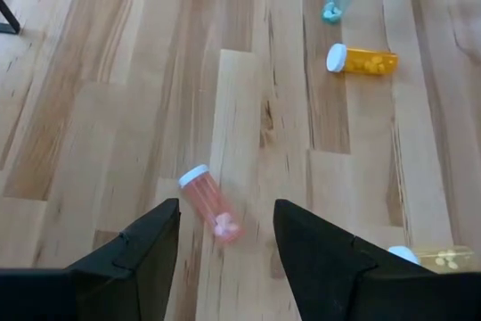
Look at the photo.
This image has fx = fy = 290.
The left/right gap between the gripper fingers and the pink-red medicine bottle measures 0.008 m to the left.
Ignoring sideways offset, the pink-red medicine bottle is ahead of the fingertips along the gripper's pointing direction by 0.123 m.
